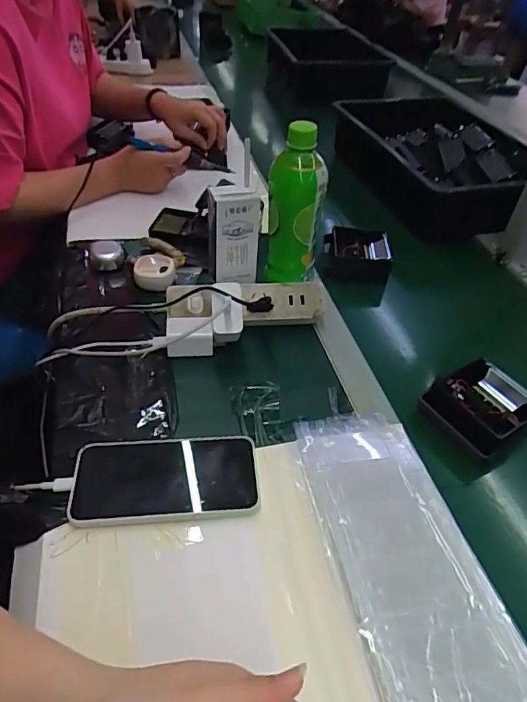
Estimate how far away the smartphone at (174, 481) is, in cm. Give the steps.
Edges: (71, 488), (256, 473)
Actual span across the view ≈ 16.7 cm
Apparent span = √((256 − 71)² + (488 − 473)²) = 186 px
Focal length ≈ 480 px
Depth = focal length × actual span / apparent span = 480 × 16.7 / 186 = 43.1 cm
